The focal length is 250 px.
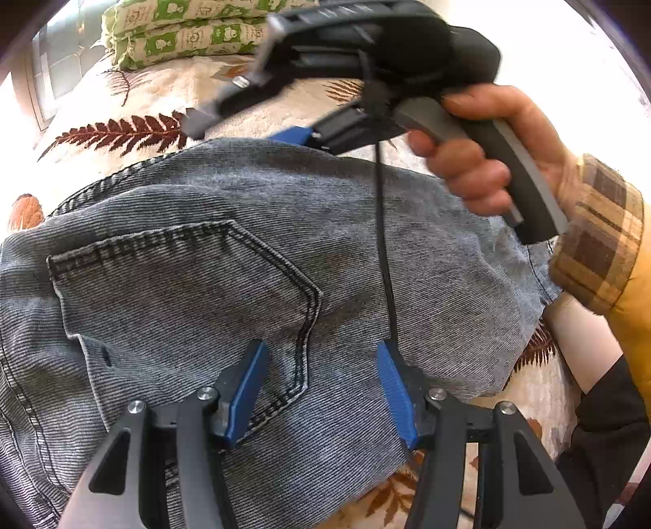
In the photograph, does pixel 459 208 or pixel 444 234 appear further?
pixel 459 208

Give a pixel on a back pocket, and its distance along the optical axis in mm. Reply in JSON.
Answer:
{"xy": [183, 285], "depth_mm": 106}

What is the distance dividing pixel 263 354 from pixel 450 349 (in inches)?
4.87

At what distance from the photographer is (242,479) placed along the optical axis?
0.281ft

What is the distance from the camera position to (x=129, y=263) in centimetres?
8.9

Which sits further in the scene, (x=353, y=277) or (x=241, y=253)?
(x=353, y=277)

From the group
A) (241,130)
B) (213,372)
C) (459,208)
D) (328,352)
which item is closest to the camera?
(213,372)

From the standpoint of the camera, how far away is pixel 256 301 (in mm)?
124

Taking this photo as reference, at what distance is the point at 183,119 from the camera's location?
0.542 ft

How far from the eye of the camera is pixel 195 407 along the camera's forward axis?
6.6 centimetres

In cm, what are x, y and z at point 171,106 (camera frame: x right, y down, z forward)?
(-14.6, -16.8, 16.6)

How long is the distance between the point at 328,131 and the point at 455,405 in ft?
0.62

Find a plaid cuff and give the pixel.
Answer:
[599,234]

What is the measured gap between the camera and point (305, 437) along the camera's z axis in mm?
108

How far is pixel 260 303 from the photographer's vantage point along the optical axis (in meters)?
0.12

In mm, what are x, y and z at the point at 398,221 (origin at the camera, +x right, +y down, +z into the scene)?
(57, -44, 179)

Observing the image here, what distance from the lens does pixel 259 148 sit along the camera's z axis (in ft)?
0.48

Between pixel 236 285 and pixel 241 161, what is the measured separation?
0.08 m

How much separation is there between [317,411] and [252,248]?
0.300 feet

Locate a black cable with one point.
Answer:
(382, 244)
